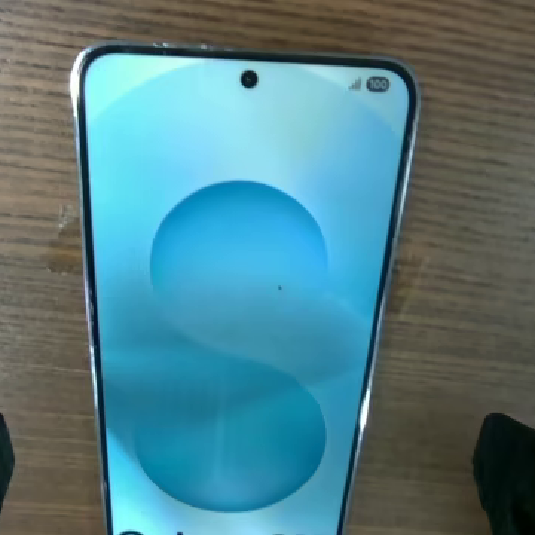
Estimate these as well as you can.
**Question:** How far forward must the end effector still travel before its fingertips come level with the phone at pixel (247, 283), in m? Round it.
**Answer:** ~0.03 meters.

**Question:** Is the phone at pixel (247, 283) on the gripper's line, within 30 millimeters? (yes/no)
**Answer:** Yes.

